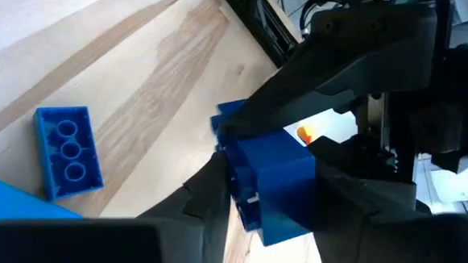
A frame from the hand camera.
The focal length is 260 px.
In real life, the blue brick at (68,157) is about 2.4 in long.
